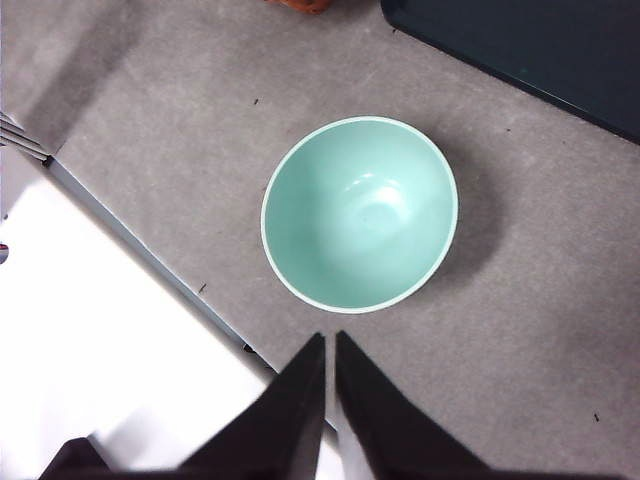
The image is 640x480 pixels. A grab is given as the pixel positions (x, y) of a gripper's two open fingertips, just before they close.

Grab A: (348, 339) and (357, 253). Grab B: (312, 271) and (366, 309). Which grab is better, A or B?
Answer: A

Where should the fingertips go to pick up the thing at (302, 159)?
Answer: [[259, 218], [339, 216]]

